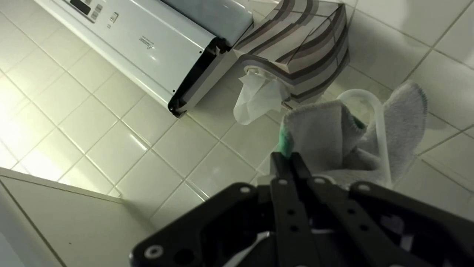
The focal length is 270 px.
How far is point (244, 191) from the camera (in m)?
0.117
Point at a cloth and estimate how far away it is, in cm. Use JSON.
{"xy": [323, 134], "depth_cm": 17.8}
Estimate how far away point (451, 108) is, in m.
0.405
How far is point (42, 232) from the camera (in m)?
0.280
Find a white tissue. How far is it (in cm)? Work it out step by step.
Location: (264, 93)
Endpoints: (239, 96), (280, 104)
Apparent size = sqrt((280 - 239)**2 + (104 - 96)**2) = 42 px
Real size ~ 6.3 cm
Distance = focal length * real size / apparent size = 270 * 6.3 / 42 = 40.5 cm
